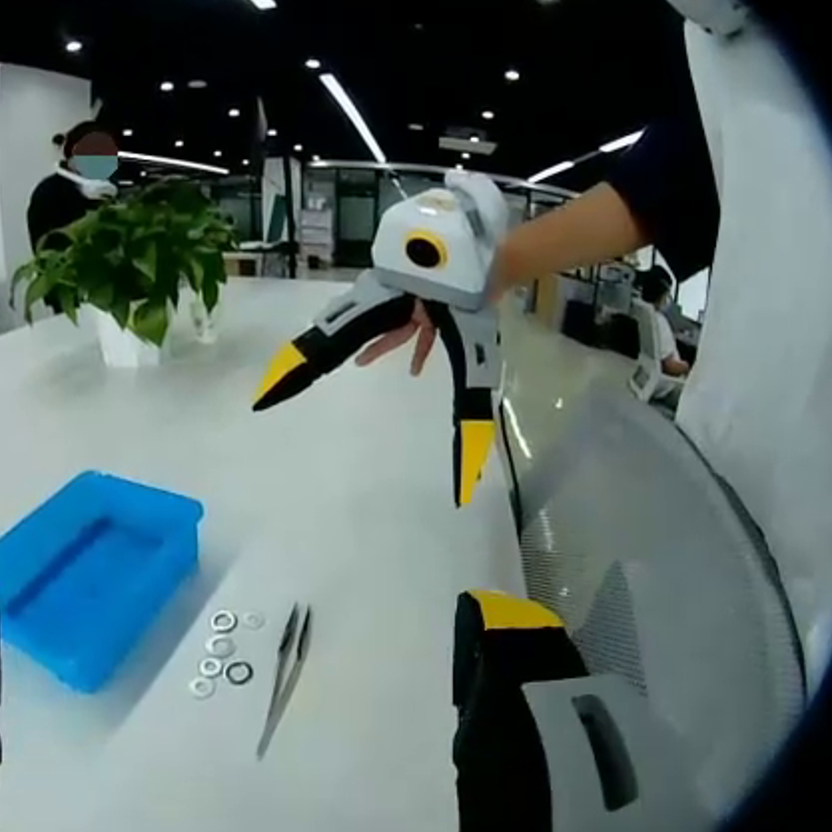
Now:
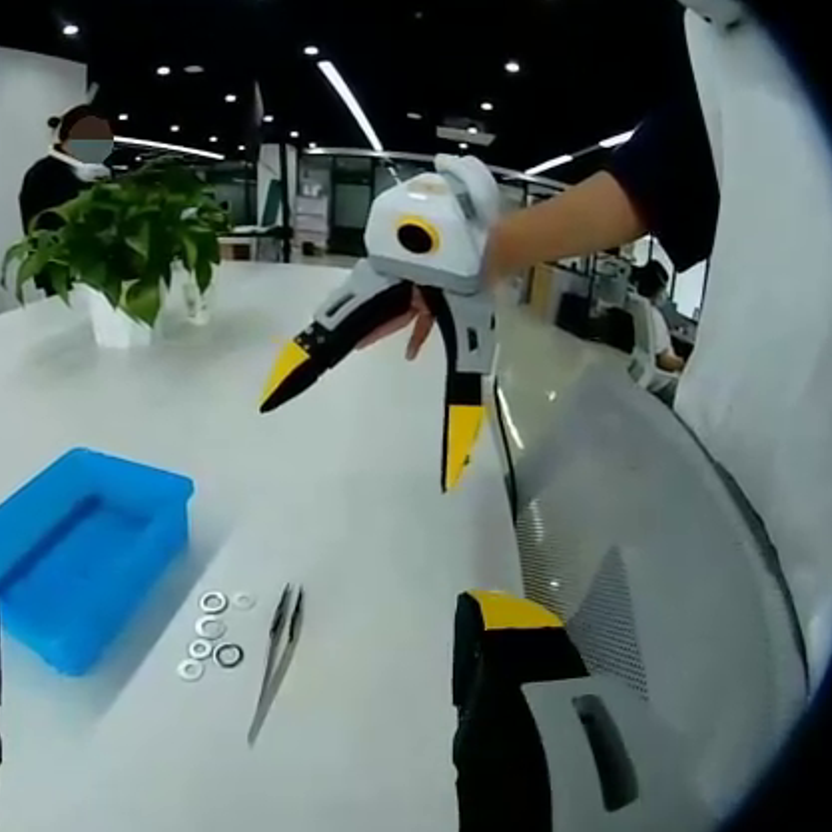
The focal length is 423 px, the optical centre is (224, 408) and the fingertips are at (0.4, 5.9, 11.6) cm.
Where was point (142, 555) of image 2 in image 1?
[153, 576]
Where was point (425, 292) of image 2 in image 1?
[429, 305]
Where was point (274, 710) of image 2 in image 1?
[283, 725]
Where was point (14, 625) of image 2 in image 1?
[26, 642]
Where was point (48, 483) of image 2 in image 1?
[61, 505]
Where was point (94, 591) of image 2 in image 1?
[107, 612]
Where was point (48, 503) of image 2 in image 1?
[61, 525]
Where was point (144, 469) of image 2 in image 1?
[154, 492]
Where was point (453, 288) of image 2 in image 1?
[459, 304]
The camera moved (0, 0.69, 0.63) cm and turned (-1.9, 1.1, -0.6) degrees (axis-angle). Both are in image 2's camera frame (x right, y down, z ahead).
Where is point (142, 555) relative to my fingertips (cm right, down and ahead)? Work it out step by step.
In image 1: (153, 576)
Lens distortion: small
With the camera's turn undone = (153, 576) rotated by (1.9, -1.1, 0.6) degrees = (144, 560)
Parallax in y = 560 - 555 = 5 px, too small to triangulate
Estimated depth: about 26.2 cm
Right of the camera: about -5.3 cm
Down from the camera: about 9.6 cm
Offset = (right, down, depth) - fingertips = (-5.3, 9.6, 26.2) - (0.4, 5.9, 11.6) = (-5.7, 3.7, 14.6) cm
Between the fingers? no
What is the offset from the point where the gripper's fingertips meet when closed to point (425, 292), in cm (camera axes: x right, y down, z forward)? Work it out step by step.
In image 1: (429, 305)
Lens distortion: too large to triangulate
Estimated depth: about 25.4 cm
Right of the camera: about 13.6 cm
Down from the camera: about -7.9 cm
Offset = (right, down, depth) - fingertips = (13.6, -7.9, 25.4) - (0.4, 5.9, 11.6) = (13.2, -13.8, 13.8) cm
Between the fingers? no
